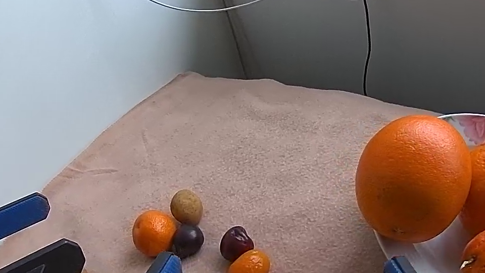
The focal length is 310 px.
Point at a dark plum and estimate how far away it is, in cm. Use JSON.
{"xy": [234, 243], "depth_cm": 20.8}
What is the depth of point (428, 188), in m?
0.133
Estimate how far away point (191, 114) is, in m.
0.377
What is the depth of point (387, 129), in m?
0.155
